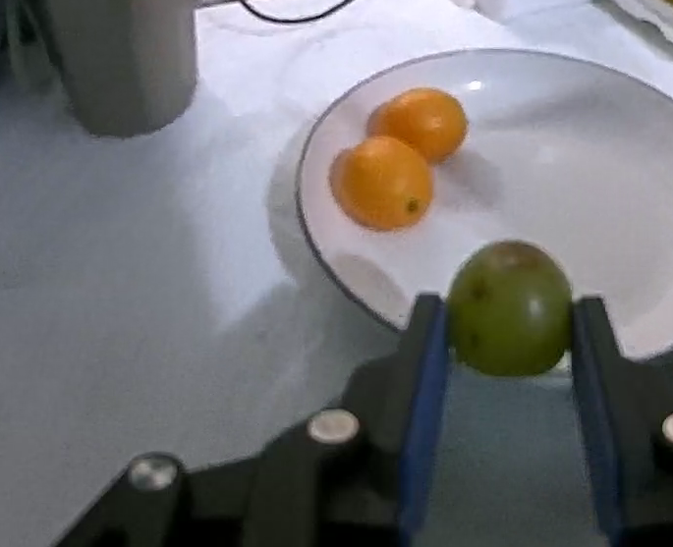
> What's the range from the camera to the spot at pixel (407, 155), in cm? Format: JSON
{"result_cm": 22}
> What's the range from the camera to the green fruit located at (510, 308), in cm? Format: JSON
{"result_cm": 11}
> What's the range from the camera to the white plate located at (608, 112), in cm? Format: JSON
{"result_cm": 25}
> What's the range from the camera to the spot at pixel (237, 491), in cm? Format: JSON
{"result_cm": 8}
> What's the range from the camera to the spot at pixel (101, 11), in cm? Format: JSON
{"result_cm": 23}
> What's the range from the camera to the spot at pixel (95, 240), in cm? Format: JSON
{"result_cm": 24}
